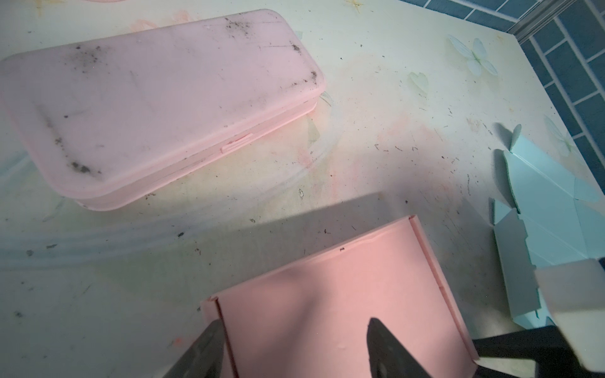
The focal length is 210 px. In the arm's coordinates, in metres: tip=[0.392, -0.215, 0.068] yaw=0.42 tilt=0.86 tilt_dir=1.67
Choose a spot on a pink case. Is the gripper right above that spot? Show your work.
Pink case: at (127, 109)
Spot straight below the gripper: (262, 314)
Offset right in the image ≈ -0.093 m
Offset up in the image ≈ 0.111 m
Image right, in the arm's axes = (cos(yaw), sin(yaw)) = (cos(0.42), sin(0.42)) = (0.913, 0.408)
Image up, in the arm's axes = (-sin(yaw), cos(yaw)) = (-0.408, 0.913)
Move = offset right × image right + offset up × image up = -0.093 × (0.913, 0.408) + 0.111 × (-0.408, 0.913) = (-0.130, 0.063) m
Goal = tip + move = (0.392, -0.215) + (-0.130, 0.063) = (0.262, -0.152) m
Distance to move = √((-0.130)² + 0.063²) = 0.144 m
Lined up (within 0.02 m)? 0.144 ≥ 0.02, so no
